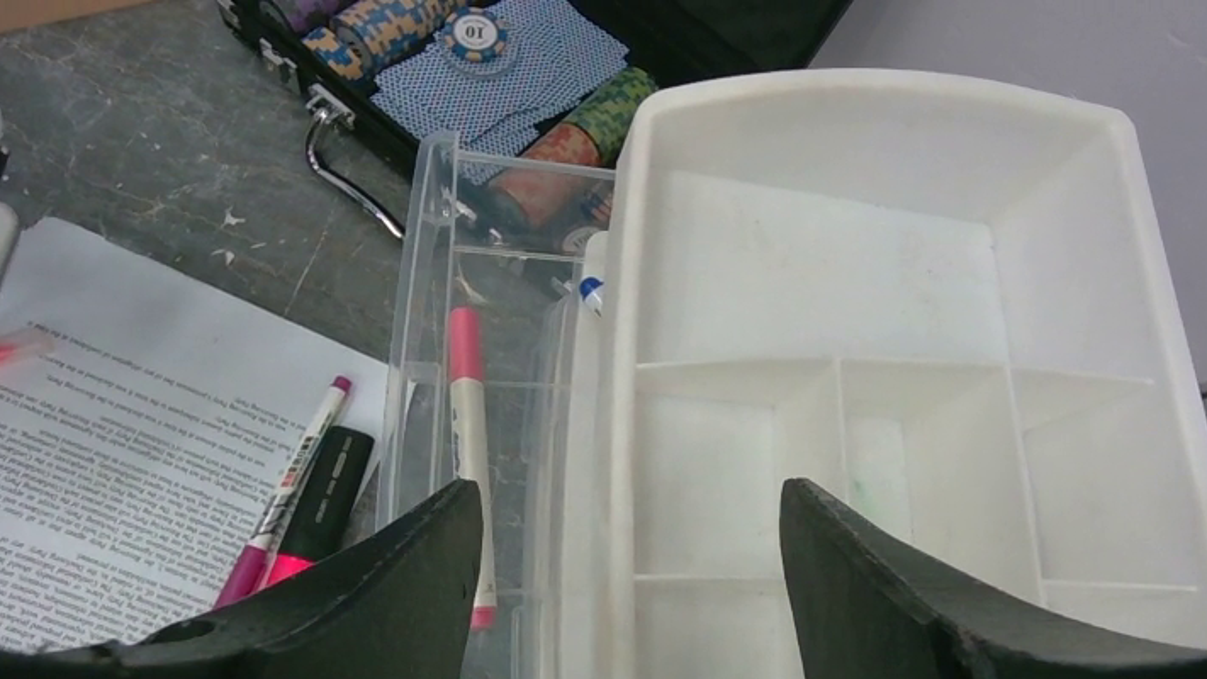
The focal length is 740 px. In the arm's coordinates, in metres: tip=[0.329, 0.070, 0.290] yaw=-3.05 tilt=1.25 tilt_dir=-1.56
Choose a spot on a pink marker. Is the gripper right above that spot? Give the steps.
Pink marker: at (248, 567)
Going straight down, the gripper lands at: (509, 607)
Offset right in the picture ≈ -0.131 m
Offset up in the picture ≈ 0.016 m
Picture right, in the arm's axes = (cos(yaw), sin(yaw)) = (cos(-3.05), sin(-3.05)) = (-0.996, -0.091)
Picture up, in the arm's axes = (-sin(yaw), cos(yaw)) = (0.091, -0.996)
Move = offset right × picture right + offset up × picture up = -0.131 × (-0.996, -0.091) + 0.016 × (0.091, -0.996) = (0.132, -0.004) m
Target = tip + move = (0.329, 0.070) + (0.132, -0.004) = (0.461, 0.066) m
Length of the move = √(0.132² + (-0.004)²) = 0.132 m
Lined up (within 0.02 m)? 0.132 ≥ 0.02, so no
